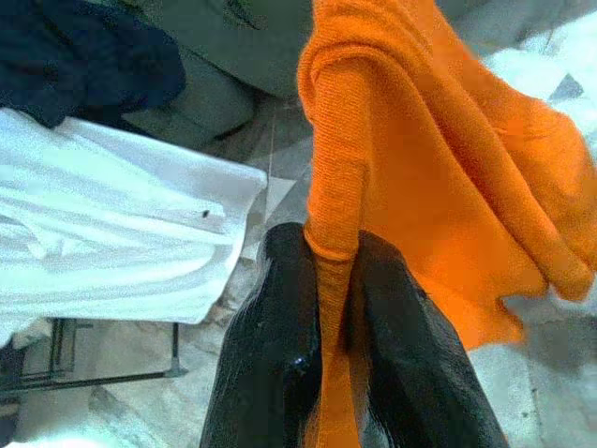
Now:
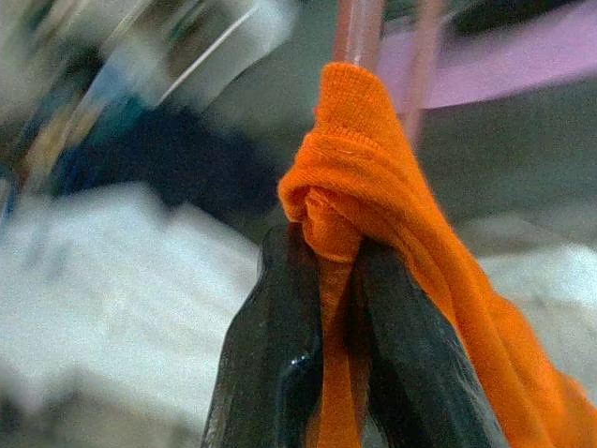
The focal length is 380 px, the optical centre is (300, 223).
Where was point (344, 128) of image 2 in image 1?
moved
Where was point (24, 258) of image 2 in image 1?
out of view
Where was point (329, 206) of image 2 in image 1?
moved
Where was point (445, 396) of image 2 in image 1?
on the gripper
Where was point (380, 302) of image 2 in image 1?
on the gripper
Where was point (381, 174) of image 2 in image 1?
moved
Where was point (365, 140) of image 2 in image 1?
moved
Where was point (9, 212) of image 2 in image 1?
out of view
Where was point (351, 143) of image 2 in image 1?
moved
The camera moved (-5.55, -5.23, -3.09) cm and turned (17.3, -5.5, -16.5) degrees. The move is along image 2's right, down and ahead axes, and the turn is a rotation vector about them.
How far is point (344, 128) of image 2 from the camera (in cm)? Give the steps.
Same point in image 1: it moved, so can't triangulate
Depth ≈ 7.2 cm
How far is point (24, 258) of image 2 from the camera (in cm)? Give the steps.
Same point in image 1: out of view, so can't triangulate
Depth ≈ 62.8 cm
